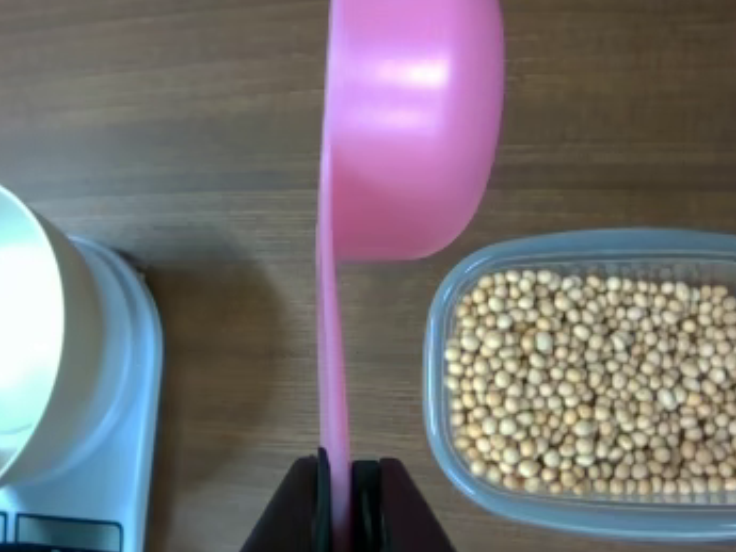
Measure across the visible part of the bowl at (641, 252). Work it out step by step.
Physical size: about 12.1 cm
Edge pixels: (640, 229), (640, 538)
Size in pixels = 538 - 229 = 309 px
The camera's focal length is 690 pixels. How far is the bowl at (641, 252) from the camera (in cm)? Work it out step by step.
Distance = focal length * physical size / size in pixels = 690 * 12.1 / 309 = 27.0 cm
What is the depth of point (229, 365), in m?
0.396
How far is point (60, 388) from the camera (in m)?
0.308
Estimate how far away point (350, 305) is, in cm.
38.7
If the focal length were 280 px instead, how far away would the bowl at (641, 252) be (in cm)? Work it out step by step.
Distance = focal length * physical size / size in pixels = 280 * 12.1 / 309 = 11.0 cm
